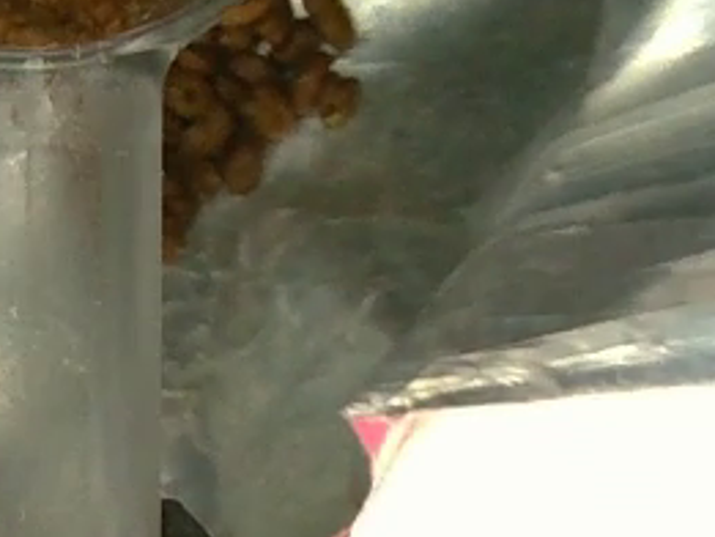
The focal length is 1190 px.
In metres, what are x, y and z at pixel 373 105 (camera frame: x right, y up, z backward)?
(0.002, 0.029, -0.221)

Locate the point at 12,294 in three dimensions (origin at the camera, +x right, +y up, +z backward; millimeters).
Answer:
(-32, -2, -105)

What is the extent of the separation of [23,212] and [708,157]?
0.16 m

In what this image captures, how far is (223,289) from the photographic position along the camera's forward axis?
19.8 cm

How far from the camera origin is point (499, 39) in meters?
0.23

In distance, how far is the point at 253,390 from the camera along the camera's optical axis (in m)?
0.19

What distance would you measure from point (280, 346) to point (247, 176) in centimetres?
3.3

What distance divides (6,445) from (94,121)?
31 mm

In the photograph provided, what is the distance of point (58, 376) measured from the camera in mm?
106

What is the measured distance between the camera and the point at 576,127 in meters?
0.23

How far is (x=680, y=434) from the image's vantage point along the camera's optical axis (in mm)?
264

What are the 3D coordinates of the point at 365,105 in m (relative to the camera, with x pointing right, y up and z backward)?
(0.000, 0.029, -0.220)

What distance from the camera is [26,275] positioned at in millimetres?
106

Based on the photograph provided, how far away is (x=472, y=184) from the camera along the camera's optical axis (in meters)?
0.22

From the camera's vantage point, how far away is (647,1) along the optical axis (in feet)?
0.77
